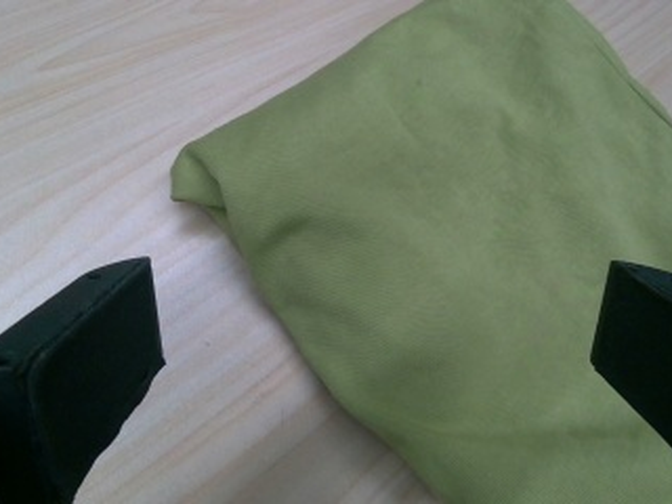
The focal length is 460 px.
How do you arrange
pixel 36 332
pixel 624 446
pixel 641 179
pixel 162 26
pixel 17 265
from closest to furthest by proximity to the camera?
pixel 36 332 → pixel 624 446 → pixel 17 265 → pixel 641 179 → pixel 162 26

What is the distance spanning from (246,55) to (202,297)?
119mm

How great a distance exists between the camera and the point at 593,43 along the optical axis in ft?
0.604

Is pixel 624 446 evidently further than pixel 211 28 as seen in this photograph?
No

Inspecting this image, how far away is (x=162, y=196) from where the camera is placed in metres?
0.171

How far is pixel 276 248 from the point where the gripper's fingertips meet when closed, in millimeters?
44

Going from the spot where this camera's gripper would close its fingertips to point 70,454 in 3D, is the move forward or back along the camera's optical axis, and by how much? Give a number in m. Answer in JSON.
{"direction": "back", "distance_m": 0.050}

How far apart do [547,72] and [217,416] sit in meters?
0.174

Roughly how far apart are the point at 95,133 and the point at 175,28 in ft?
0.225

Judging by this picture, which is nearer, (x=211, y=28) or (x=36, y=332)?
(x=36, y=332)

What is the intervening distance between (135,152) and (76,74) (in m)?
0.048

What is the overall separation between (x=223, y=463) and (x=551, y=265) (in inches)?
5.01

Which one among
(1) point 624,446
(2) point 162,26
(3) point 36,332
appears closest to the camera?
(3) point 36,332

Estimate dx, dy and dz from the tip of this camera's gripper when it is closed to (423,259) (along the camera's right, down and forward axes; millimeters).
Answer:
(20, -5, 38)

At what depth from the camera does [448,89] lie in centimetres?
17.8

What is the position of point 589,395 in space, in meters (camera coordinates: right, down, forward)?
(0.079, 0.045, 0.142)

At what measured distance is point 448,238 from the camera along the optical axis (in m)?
0.158

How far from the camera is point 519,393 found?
0.456ft

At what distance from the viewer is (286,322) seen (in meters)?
0.148

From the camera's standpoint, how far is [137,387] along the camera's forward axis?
82 mm

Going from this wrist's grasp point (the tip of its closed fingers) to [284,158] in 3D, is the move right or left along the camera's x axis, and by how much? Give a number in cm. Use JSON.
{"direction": "left", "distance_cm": 2.6}

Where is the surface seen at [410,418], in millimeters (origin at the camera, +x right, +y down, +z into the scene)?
(21, 47, 129)

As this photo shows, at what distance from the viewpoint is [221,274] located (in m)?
0.161

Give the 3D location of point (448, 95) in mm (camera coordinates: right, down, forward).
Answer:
(44, -61, 177)

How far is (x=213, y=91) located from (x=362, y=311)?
121 mm

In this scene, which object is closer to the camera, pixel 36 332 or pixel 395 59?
pixel 36 332

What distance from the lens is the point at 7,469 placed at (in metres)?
0.059
